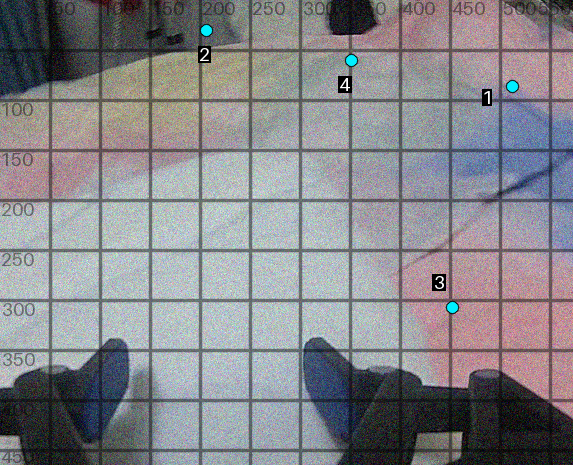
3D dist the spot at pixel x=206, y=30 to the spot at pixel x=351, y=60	49.4 inches
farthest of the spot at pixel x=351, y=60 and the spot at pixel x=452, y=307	the spot at pixel x=351, y=60
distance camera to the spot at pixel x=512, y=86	16.3 inches
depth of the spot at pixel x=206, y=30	63.6 inches
